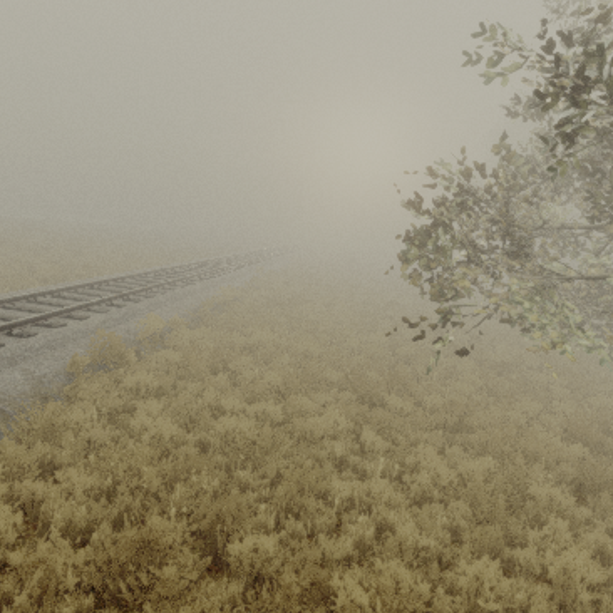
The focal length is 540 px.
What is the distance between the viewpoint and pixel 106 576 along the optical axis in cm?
530

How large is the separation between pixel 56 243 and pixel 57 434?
2761 cm

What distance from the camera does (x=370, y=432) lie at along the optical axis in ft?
29.6

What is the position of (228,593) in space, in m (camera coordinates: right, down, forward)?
(-0.69, 2.59, 5.44)

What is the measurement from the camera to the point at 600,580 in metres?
6.07

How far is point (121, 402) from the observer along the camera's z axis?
952cm

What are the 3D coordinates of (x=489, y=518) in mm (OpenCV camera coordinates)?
(2448, 2732, 7391)

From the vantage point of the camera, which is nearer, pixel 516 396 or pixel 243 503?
pixel 243 503

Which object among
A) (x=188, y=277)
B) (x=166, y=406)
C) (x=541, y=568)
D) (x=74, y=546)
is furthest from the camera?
(x=188, y=277)

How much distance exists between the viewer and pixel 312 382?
38.9ft

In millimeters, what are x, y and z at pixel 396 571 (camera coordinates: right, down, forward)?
(910, 2561, 5667)

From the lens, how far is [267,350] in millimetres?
14033

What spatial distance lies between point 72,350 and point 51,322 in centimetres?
158

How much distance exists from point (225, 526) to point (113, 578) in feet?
3.75

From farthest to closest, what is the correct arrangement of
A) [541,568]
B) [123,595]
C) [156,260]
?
[156,260] > [541,568] > [123,595]

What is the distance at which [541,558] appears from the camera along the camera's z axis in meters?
6.65

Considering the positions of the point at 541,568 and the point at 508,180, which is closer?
the point at 541,568

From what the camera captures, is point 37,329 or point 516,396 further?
point 516,396

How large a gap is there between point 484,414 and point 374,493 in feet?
14.3

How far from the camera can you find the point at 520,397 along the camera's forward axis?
13.5 m

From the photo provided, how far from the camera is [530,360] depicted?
56.9ft
